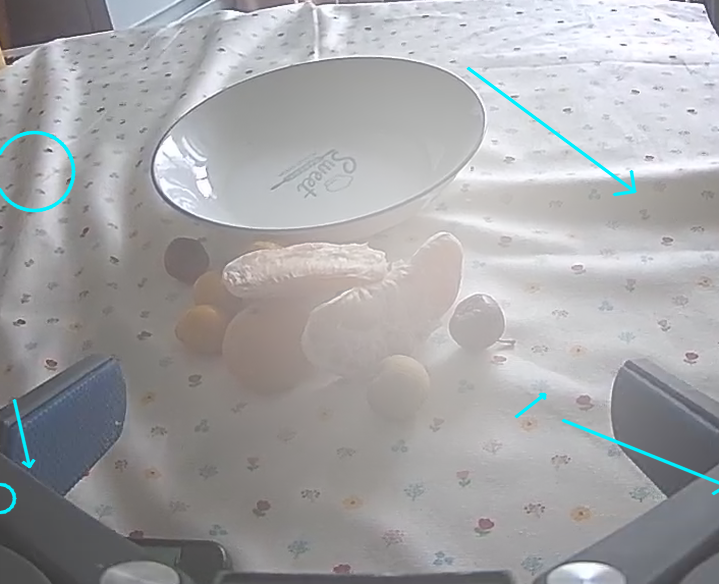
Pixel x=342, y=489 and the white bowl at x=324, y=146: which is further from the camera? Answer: the white bowl at x=324, y=146
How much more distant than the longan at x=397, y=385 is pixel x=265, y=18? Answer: ~0.393 m
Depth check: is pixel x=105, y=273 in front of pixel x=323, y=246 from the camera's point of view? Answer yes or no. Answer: no
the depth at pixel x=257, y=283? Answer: ~0.329 m
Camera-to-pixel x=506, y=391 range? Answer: ~0.327 m
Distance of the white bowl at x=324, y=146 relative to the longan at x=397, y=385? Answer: ~0.232 m
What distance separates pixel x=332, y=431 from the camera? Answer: ~0.326 m
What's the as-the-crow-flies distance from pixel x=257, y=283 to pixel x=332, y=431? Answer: ~0.072 m
